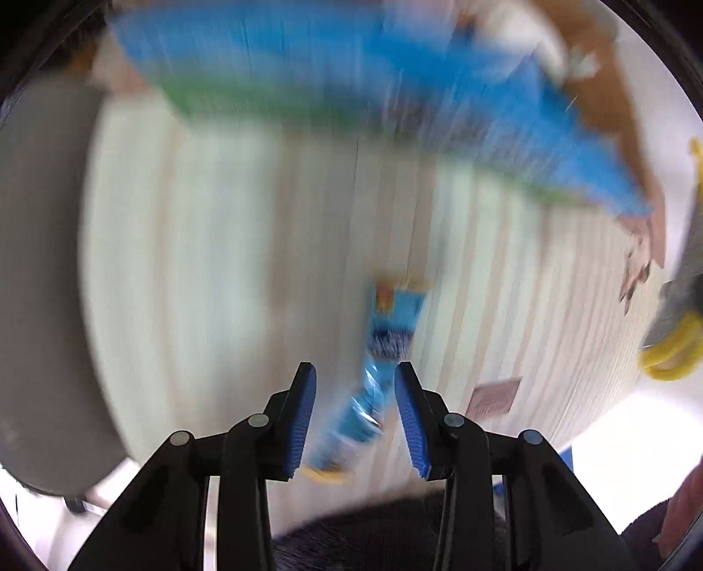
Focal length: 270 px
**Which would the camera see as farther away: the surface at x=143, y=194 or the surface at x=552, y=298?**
surface at x=552, y=298

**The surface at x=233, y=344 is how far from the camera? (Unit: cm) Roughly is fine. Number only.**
13

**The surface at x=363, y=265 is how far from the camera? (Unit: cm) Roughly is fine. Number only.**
13

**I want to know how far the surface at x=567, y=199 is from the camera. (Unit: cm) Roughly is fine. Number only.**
16

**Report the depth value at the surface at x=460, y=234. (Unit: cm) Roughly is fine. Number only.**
14

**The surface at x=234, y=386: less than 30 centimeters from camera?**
yes

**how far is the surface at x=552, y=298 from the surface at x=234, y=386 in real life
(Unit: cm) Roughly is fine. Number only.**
24

